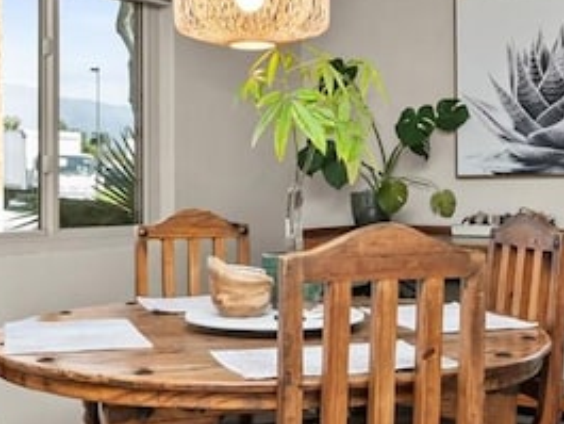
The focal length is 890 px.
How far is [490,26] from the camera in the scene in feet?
13.7

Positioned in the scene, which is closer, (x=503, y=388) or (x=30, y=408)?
(x=503, y=388)

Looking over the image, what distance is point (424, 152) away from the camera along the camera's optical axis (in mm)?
4238

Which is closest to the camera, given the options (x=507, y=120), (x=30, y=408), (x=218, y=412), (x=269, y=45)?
(x=218, y=412)

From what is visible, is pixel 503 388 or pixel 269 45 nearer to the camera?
pixel 503 388

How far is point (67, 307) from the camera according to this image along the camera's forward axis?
11.7ft

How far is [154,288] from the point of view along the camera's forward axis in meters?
4.07

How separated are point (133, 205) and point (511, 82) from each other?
1.83 meters

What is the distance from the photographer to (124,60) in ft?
13.0

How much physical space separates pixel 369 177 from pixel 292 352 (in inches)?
116

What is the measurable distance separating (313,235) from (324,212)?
616 mm

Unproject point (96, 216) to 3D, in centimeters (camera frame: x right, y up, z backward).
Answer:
(-79, -2, -380)

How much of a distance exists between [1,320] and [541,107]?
2.51m

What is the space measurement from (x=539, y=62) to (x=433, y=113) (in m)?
0.53

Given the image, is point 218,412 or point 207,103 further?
point 207,103

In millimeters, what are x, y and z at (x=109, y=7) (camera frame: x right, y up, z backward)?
(-749, 889, -3874)

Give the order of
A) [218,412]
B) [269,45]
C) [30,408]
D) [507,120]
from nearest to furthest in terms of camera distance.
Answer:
1. [218,412]
2. [269,45]
3. [30,408]
4. [507,120]

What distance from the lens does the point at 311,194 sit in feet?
15.8

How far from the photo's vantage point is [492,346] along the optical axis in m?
1.99

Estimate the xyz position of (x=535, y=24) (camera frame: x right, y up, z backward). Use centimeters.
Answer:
(116, 86, -405)

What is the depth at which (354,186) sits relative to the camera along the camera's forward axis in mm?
4593

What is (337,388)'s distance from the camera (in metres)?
1.54

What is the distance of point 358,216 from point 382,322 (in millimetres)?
2579
